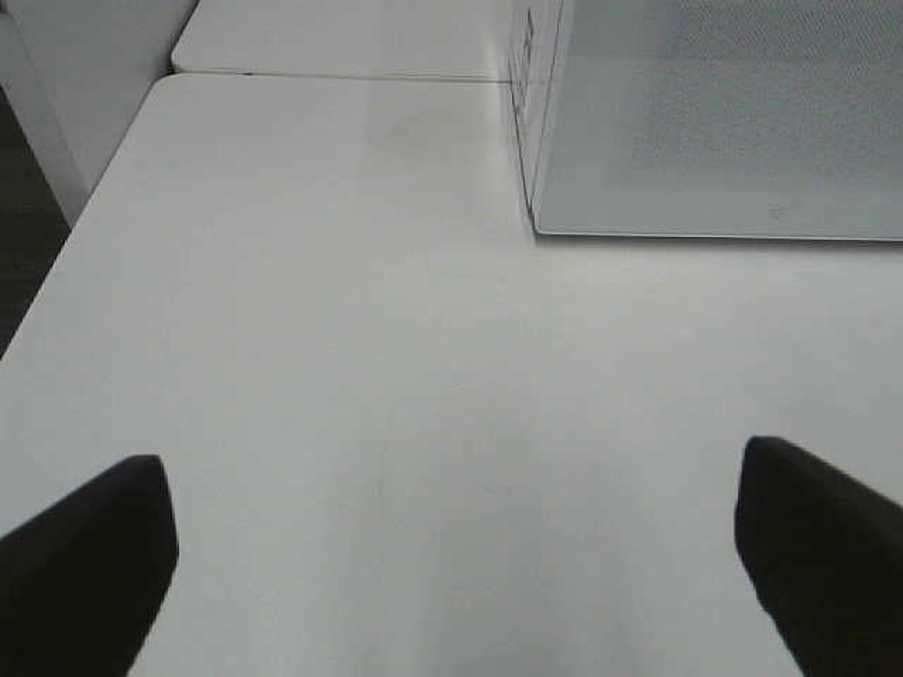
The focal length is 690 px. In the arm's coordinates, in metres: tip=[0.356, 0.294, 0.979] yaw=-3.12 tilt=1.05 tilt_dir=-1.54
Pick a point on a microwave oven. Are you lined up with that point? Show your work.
Microwave oven: pixel (720, 127)
Going straight down, the gripper lands: below the picture
Offset right in the picture ≈ 0.181 m
Offset up in the picture ≈ 0.332 m
Picture right, in the arm's axes = (cos(yaw), sin(yaw)) = (cos(-3.12), sin(-3.12)) = (-1.000, -0.022)
Picture up, in the arm's axes = (-sin(yaw), cos(yaw)) = (0.022, -1.000)
Move = offset right · picture right + offset up · picture up = 0.181 · (-1.000, -0.022) + 0.332 · (0.022, -1.000) = (-0.174, -0.336) m
Goal = tip + move = (0.356, 0.294) + (-0.174, -0.336) = (0.182, -0.042) m
Length of the move = √((-0.174)² + (-0.336)²) = 0.378 m
Lined up (within 0.02 m)? 0.378 ≥ 0.02, so no
